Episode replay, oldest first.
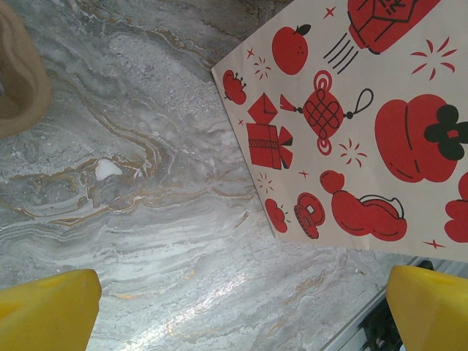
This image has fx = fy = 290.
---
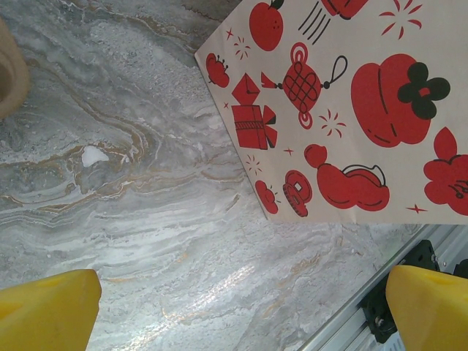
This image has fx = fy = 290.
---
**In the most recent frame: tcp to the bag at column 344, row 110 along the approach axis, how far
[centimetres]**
14.0 centimeters

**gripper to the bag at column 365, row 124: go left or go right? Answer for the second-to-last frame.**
Right

